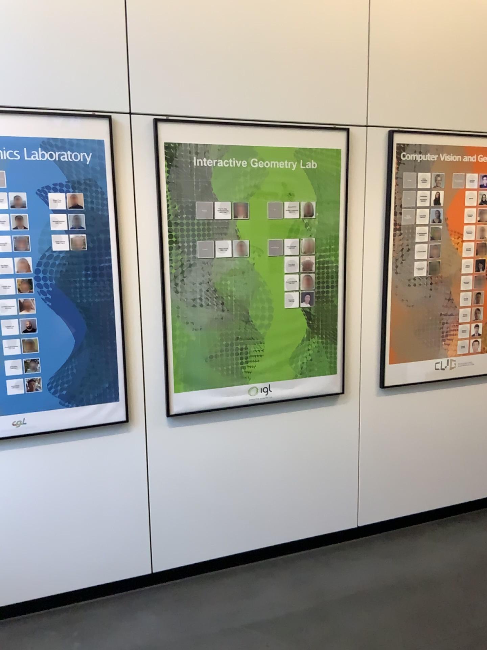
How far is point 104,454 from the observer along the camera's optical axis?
7.89ft

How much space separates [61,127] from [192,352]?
1086 mm

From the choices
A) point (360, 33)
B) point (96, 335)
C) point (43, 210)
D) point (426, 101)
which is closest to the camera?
point (43, 210)

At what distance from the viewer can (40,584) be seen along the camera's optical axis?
94.4 inches

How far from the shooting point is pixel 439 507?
3.15m

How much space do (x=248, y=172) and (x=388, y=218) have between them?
2.53 feet

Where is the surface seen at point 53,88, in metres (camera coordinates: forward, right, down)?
(2.11, -0.74, -0.89)

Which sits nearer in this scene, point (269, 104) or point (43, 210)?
point (43, 210)

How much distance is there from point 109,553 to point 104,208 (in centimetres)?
156

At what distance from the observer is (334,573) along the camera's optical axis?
8.68ft

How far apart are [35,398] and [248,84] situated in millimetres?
1629

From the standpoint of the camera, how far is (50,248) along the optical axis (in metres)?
2.17

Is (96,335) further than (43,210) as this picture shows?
Yes

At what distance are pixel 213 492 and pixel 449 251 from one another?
173cm

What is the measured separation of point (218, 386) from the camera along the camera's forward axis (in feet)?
8.30

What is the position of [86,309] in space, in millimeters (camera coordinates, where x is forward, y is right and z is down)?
(2268, -655, -34)

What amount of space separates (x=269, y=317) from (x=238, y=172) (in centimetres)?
68

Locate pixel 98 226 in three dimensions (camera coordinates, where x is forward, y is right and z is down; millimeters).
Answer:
(2227, -591, -378)

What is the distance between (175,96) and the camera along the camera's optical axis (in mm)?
2275

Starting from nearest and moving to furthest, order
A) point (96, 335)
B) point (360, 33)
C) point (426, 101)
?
1. point (96, 335)
2. point (360, 33)
3. point (426, 101)

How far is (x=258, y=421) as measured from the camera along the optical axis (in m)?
2.64

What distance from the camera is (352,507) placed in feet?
9.59
